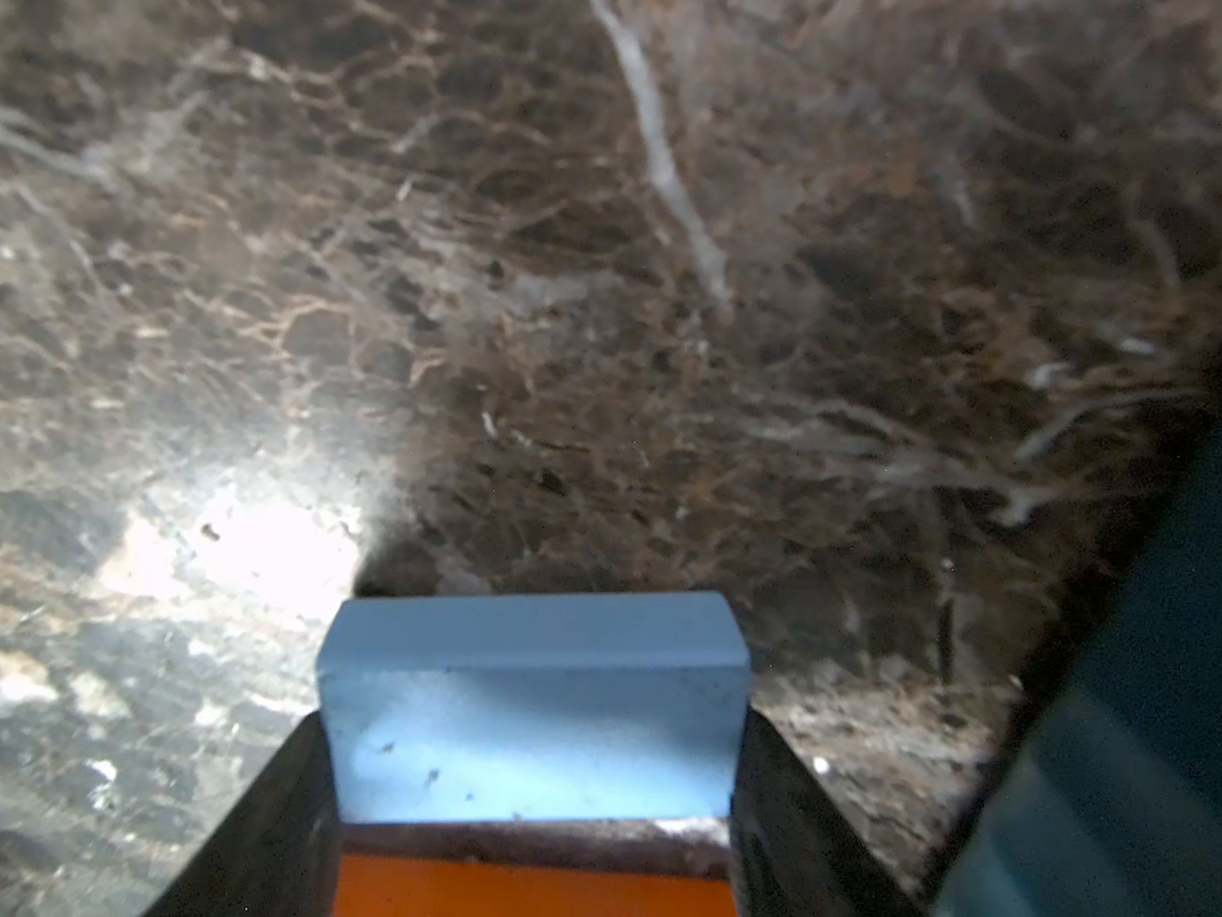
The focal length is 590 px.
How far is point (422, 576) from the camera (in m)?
0.096
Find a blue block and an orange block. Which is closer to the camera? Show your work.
Blue block: at (500, 709), depth ≈ 8.4 cm
Orange block: at (383, 885), depth ≈ 10.9 cm
Depths: 8.4 < 10.9
Answer: blue block
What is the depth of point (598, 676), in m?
0.082
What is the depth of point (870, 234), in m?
0.078
